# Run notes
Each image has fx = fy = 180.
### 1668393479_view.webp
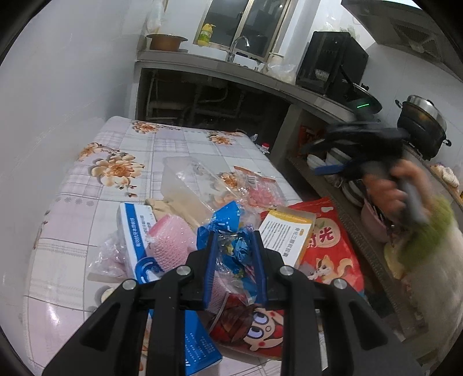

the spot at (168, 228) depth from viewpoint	0.159 m
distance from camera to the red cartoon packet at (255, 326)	0.129 m
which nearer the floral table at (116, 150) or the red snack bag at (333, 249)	the red snack bag
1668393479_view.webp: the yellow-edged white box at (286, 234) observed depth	0.233 m
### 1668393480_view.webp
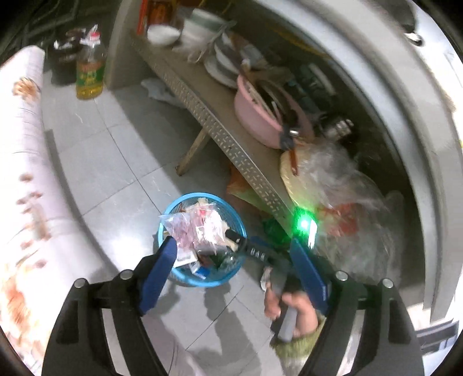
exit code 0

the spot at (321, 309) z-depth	0.061 m
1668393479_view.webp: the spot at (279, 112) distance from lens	1.317 m
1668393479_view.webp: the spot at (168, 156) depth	0.428 m
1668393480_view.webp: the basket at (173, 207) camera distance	0.430 m
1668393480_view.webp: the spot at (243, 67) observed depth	0.362 m
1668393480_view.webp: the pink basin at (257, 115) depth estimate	0.376 m
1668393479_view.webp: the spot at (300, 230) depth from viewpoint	0.232 m
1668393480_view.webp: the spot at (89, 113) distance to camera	0.559 m
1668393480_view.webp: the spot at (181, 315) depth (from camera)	0.503 m
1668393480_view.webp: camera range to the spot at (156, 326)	0.438 m
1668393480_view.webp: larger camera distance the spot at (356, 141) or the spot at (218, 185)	the spot at (218, 185)
